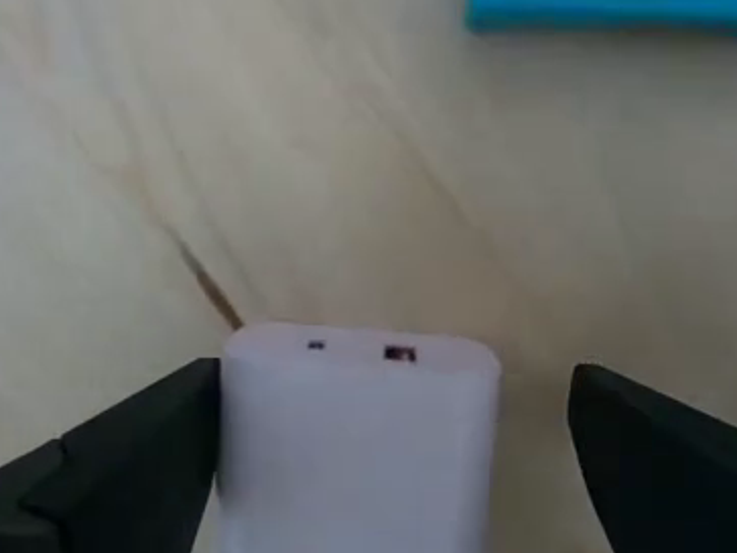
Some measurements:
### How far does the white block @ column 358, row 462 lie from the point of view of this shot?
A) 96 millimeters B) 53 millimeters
A)

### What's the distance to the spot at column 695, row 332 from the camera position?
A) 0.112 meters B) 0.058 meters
A)

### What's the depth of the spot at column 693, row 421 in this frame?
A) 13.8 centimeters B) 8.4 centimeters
B)

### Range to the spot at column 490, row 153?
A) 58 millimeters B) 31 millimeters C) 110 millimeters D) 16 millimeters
C)

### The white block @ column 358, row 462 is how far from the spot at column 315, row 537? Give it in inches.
0.5 inches

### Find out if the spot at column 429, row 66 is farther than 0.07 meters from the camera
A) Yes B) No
A)

